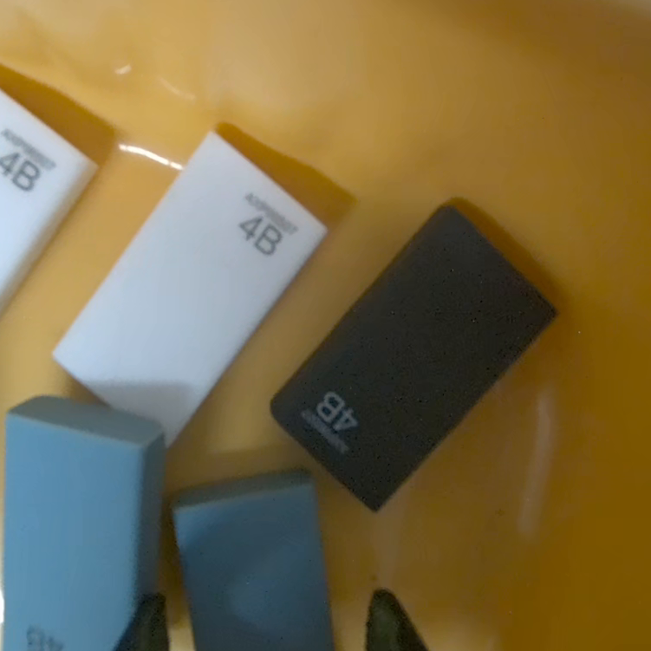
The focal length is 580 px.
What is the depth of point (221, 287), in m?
0.095
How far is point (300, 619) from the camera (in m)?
0.097
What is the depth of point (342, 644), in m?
0.108
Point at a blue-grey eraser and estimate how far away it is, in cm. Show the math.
Pixel: (261, 605)
Edge pixels: (192, 631), (330, 611)
Apparent size = sqrt((330 - 192)**2 + (631 - 611)**2) = 139 px
Physical size ~ 2.3 cm
Distance = focal length * physical size / apparent size = 580 * 2.3 / 139 = 9.6 cm
